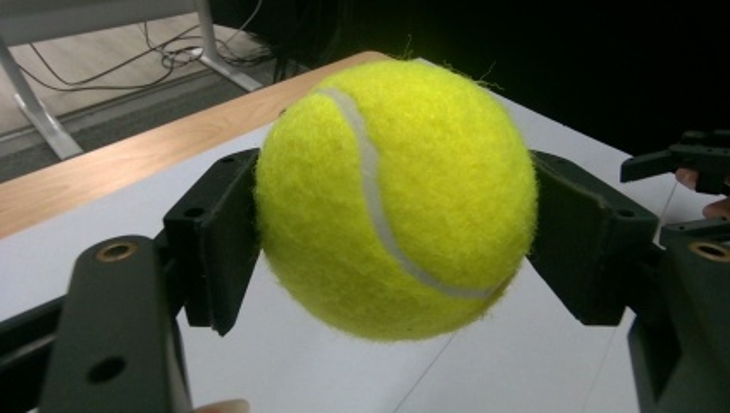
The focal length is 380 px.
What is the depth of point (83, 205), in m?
0.322
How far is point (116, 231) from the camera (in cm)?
30.6
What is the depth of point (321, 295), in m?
0.069
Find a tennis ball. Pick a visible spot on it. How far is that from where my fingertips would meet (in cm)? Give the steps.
Where the fingertips would meet: at (381, 190), depth ≈ 10.8 cm
Tennis ball: at (396, 191), depth ≈ 5.9 cm
Ahead = object depth - fingertip depth = 5.9 - 10.8 = -4.9 cm
Right of the fingertips ≈ 0.0 cm
Down from the fingertips ≈ 0.2 cm
Total distance = sqrt(ahead^2 + right^2 + down^2) = sqrt((-4.9)^2 + 0.0^2 + 0.2^2) = 4.9 cm
